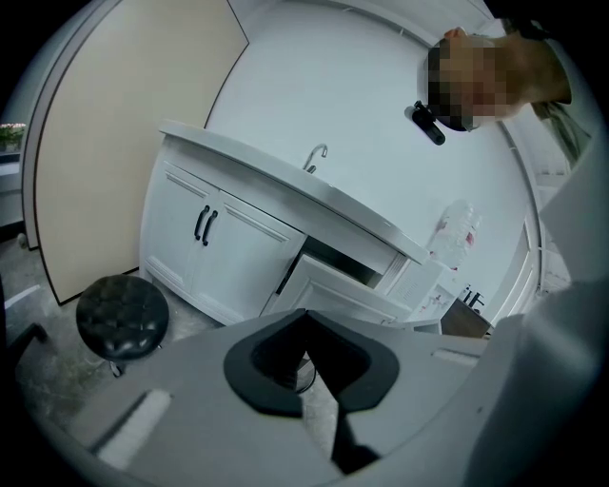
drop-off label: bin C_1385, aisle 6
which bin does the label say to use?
Bin C_1385
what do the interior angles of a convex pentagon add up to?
They add up to 540 degrees.
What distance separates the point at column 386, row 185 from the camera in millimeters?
782mm, roughly.
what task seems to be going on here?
Someone seems to be using a gripper around a white sink cabinet, possibly to open or close its tilted front.
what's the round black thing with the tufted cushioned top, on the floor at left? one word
Stool
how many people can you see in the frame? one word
One
